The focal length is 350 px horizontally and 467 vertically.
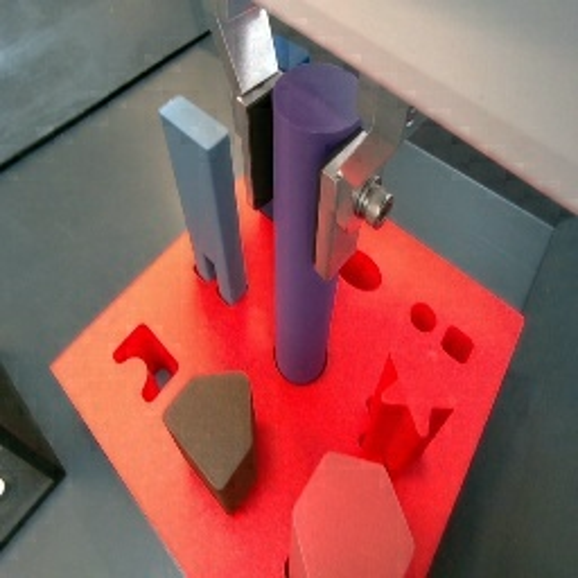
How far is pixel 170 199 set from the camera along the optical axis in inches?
14.70

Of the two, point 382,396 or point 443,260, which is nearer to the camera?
point 382,396

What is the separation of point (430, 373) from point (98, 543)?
22.1 cm

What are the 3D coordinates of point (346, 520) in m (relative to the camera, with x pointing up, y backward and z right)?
(-0.046, -0.092, 0.017)

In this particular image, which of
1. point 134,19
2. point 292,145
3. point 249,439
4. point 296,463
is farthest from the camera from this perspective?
point 134,19

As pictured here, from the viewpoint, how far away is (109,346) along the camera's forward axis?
23.6 cm

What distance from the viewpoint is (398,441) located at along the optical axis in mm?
176

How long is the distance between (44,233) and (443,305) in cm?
37.4

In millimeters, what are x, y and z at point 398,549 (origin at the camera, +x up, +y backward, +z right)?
(-50, -89, 30)

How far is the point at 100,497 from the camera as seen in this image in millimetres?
240

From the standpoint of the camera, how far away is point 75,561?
0.223 m

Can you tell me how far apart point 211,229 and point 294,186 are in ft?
0.307

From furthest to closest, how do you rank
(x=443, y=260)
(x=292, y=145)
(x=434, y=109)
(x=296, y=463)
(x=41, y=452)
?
(x=443, y=260)
(x=41, y=452)
(x=296, y=463)
(x=292, y=145)
(x=434, y=109)

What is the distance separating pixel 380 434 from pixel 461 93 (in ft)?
0.476

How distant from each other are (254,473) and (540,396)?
0.196 metres

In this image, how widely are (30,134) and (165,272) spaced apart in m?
0.283

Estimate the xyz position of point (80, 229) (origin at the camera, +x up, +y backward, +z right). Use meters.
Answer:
(0.046, -0.355, -0.206)

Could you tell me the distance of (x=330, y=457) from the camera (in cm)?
10.0

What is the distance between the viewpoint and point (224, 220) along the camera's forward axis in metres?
0.201

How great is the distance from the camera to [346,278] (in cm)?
29.3

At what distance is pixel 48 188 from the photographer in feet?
1.258

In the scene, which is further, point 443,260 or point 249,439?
point 443,260

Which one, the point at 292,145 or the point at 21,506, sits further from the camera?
the point at 21,506
